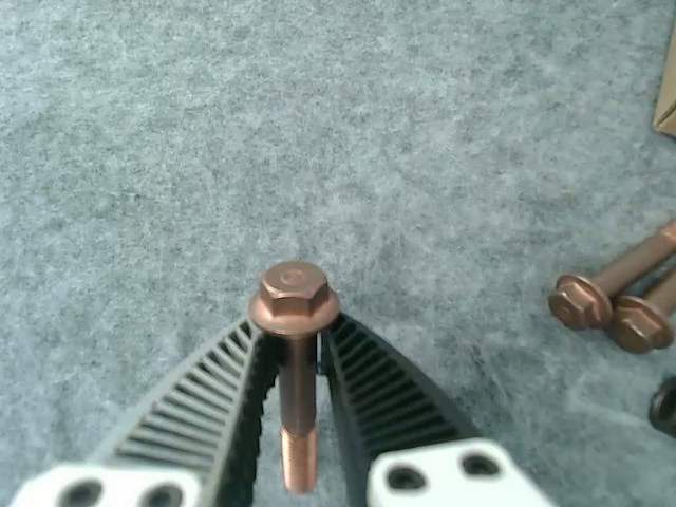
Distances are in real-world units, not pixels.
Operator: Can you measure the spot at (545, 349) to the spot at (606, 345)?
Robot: I get 1.9 cm.
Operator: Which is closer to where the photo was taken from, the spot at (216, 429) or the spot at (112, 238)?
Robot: The spot at (216, 429) sits closer.
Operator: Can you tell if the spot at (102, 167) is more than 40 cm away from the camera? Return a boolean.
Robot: False
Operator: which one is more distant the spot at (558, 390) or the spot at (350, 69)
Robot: The farther one is the spot at (350, 69).
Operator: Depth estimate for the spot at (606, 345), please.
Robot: Approximately 15.3 cm.
